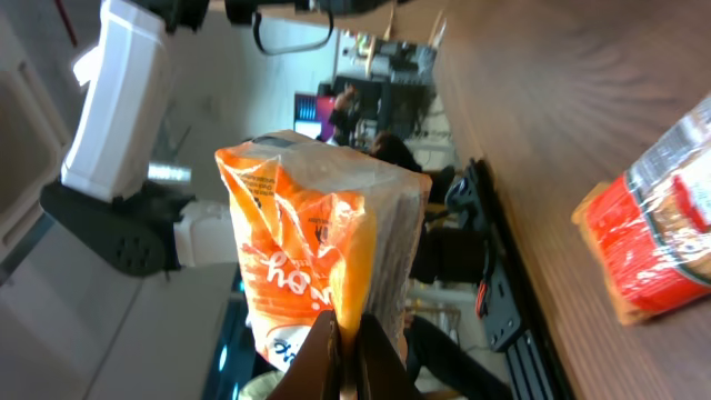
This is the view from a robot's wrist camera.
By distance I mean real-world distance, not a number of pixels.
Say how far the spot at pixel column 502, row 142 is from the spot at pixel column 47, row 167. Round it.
2.69 metres

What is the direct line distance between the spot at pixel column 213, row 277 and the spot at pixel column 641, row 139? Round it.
3.37 metres

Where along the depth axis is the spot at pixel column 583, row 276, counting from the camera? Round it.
0.29 metres

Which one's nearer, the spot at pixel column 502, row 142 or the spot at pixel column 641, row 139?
The spot at pixel column 641, row 139

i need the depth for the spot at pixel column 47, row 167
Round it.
2.18 metres

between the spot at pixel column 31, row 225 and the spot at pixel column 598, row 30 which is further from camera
The spot at pixel column 31, row 225

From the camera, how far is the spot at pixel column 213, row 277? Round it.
3.21 metres

